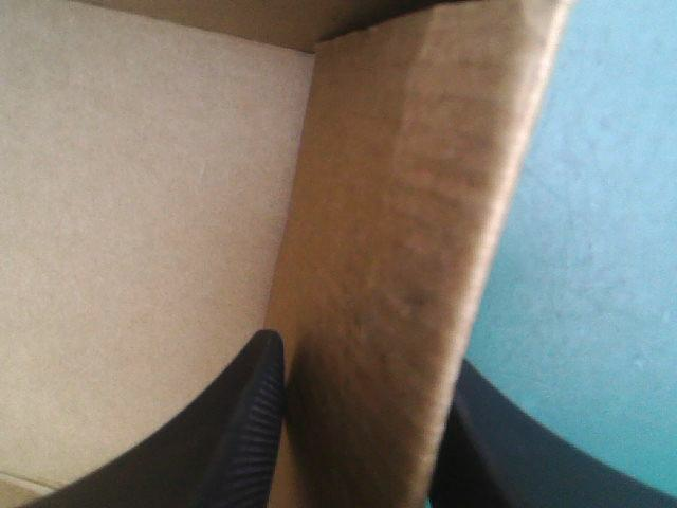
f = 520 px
How much distance separates the camera from pixel 103,148 in meters?
=> 0.171m.
How much distance separates the camera from pixel 550,245 in meters?
=> 0.166m.
How much distance separates the camera from pixel 605,344 in meters?
=> 0.169m.
How much distance separates the camera from pixel 214,246 in meters?
=> 0.173m.
How much distance separates the camera from pixel 562,290 in meters?
=> 0.168m.
How much distance separates the camera from pixel 125,55 in meters?
=> 0.165m.
Tell me how far it is between pixel 550,245 and pixel 103,148. I need it in meters.
=> 0.147m.
camera to pixel 602,410 distance pls
I need it in meters.
=> 0.172m.
